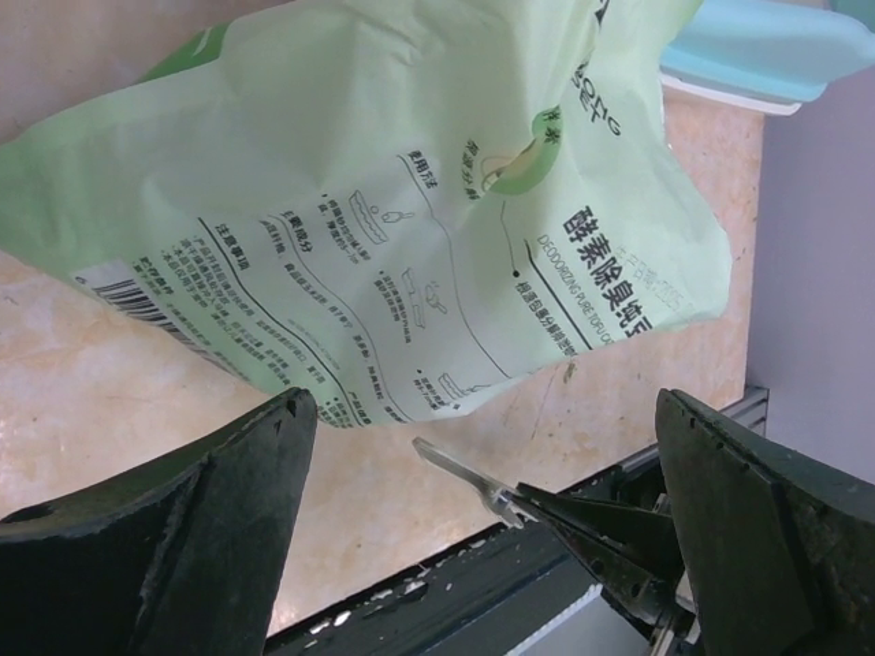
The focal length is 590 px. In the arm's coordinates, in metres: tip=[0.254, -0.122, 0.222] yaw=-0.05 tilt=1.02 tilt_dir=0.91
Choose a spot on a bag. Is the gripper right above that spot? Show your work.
Bag: at (379, 197)
Where the gripper would land: (272, 352)
Error right in the image: about 0.013 m
Error up in the image: about 0.059 m
Image right, in the arm's axes = (cos(yaw), sin(yaw)) = (cos(-0.05), sin(-0.05)) = (0.999, -0.050)
Image up, in the arm's axes = (-sin(yaw), cos(yaw)) = (0.050, 0.999)
Move = error right * image right + error up * image up = 0.013 * (0.999, -0.050) + 0.059 * (0.050, 0.999) = (0.016, 0.058) m
New position = tip + move = (0.254, -0.122) + (0.016, 0.058) = (0.270, -0.064) m
Distance to move = sqrt(0.016^2 + 0.058^2) = 0.060 m
Lined up (within 0.02 m)? 0.060 >= 0.02, so no
